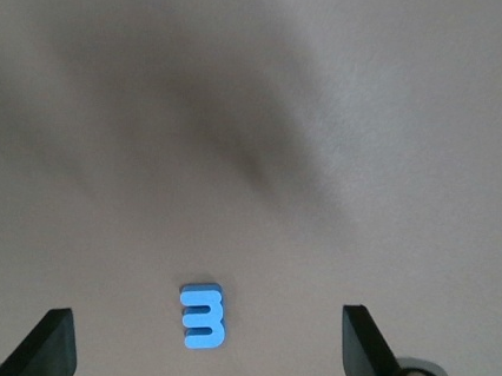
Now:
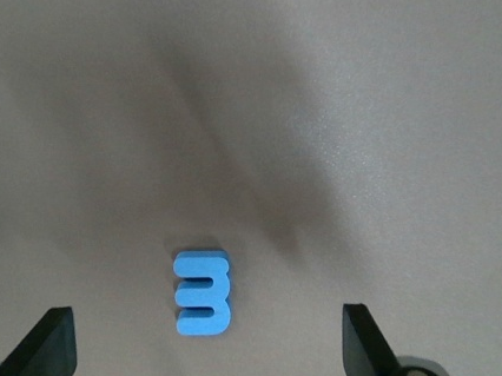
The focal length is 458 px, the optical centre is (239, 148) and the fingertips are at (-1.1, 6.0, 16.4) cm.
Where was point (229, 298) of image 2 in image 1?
[223, 320]
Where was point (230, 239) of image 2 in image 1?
[222, 275]
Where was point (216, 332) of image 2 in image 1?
[214, 346]
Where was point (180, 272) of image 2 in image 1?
[185, 302]
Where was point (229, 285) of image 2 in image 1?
[222, 310]
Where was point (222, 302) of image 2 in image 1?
[217, 323]
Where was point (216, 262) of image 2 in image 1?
[211, 294]
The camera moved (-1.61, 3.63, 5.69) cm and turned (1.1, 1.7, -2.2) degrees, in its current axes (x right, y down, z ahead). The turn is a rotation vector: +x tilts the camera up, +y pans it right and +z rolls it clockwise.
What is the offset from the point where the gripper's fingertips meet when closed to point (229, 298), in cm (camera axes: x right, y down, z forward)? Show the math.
Match in image 1: (223, 320)
Lens distortion: small
Without the rotation = (223, 320) rotated by (-1.1, -1.7, 2.2) degrees = (202, 329)
Disparity in y = 329 - 298 = 31 px
Pixels from centre = 329 - 148 = 181 px
Depth = (focal length * move down - pixels from centre * move ahead) / disparity = (458 * 3.63 - 181 * 5.69) / 31 = (1662.54 - 1029.89) / 31 = 632.65 / 31 = 20.4 cm
Right of the camera = (x - centre x) * depth / focal length = (229 - 239) * 20.4 / 458 = -0.4 cm
Down from the camera = (y - centre y) * depth / focal length = (298 - 148) * 20.4 / 458 = 6.7 cm
From the fingertips = (right, down, depth) - fingertips = (-0.4, 6.7, 20.4) - (-1.1, 6.0, 16.4) = (0.7, 0.7, 4.0) cm
Would the fingertips close on that exact spot? no
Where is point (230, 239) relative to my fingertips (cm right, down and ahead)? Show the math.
Match in image 1: (222, 275)
Lens distortion: small
Without the rotation = (222, 275) rotated by (-1.1, -1.7, 2.2) degrees = (203, 284)
Disparity in y = 284 - 239 = 45 px
Pixels from centre = 284 - 148 = 136 px
Depth = (focal length * move down - pixels from centre * move ahead) / disparity = (458 * 3.63 - 136 * 5.69) / 45 = (1662.54 - 773.84) / 45 = 888.7 / 45 = 19.7 cm
Right of the camera = (x - centre x) * depth / focal length = (230 - 239) * 19.7 / 458 = -0.4 cm
Down from the camera = (y - centre y) * depth / focal length = (239 - 148) * 19.7 / 458 = 3.9 cm
From the fingertips = (right, down, depth) - fingertips = (-0.4, 3.9, 19.7) - (-1.1, 6.0, 16.4) = (0.7, -2.1, 3.3) cm
Would the fingertips close on that exact spot? no
